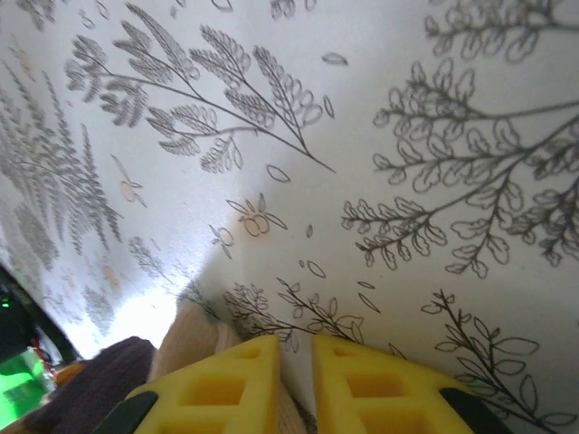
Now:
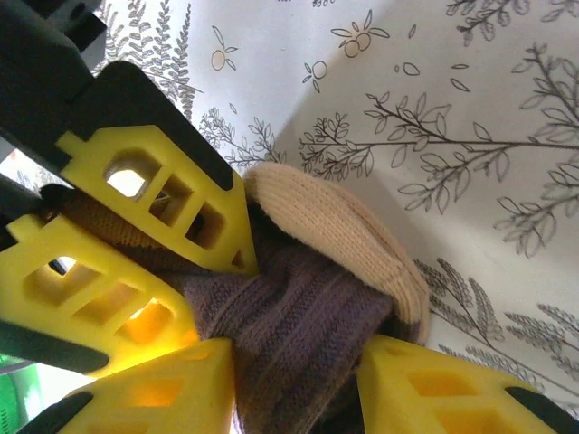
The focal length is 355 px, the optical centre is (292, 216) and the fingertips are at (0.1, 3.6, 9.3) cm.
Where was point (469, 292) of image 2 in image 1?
out of view
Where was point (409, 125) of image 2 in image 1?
[325, 322]
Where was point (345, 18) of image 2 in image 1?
[237, 193]
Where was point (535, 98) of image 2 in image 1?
[449, 343]
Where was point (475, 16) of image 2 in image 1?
[373, 239]
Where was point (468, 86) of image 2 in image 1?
[378, 307]
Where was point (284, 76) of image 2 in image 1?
[193, 231]
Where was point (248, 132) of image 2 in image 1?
[175, 271]
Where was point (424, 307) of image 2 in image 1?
out of view
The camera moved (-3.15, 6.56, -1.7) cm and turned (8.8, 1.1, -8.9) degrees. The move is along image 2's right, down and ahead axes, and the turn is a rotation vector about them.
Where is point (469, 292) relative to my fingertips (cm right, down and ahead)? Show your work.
In image 1: out of view, so can't triangulate
Depth ≈ 9.6 cm
Right of the camera = (x - centre x) · depth / focal length = (469 - 292) · 9.6 / 355 = 4.8 cm
Down from the camera = (y - centre y) · depth / focal length = (292 - 216) · 9.6 / 355 = 2.1 cm
Offset = (right, down, depth) - fingertips = (4.8, 2.1, 9.6) - (0.1, 3.6, 9.3) = (4.7, -1.5, 0.3) cm
Between the fingers? maybe
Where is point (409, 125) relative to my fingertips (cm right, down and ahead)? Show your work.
In image 1: (325, 322)
Lens distortion: small
Corrected for the turn = (325, 322) rotated by (-8.8, -1.1, 8.9) degrees = (298, 388)
Shift in y = 388 - 125 = 263 px
Pixels from centre = 388 - 216 = 172 px
Depth = (focal length · move down - pixels from centre · move ahead) / shift = (355 · 6.56 - 172 · (-1.7)) / 263 = (2328.8 - (-292.4)) / 263 = 2621.2 / 263 = 10.0 cm
Right of the camera = (x - centre x) · depth / focal length = (409 - 292) · 10.0 / 355 = 3.3 cm
Down from the camera = (y - centre y) · depth / focal length = (125 - 216) · 10.0 / 355 = -2.6 cm
Offset = (right, down, depth) - fingertips = (3.3, -2.6, 10.0) - (0.1, 3.6, 9.3) = (3.2, -6.2, 0.7) cm
Between the fingers? no
